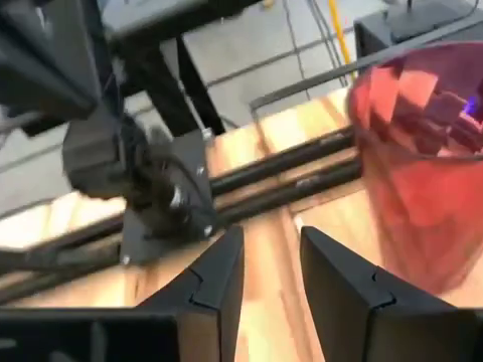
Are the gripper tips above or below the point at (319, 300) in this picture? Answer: Above
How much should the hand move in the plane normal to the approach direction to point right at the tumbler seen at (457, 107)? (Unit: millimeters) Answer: Right: 108 mm, up: 31 mm
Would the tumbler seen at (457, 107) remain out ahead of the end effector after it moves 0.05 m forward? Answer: Yep
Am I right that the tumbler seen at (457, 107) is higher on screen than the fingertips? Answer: Yep
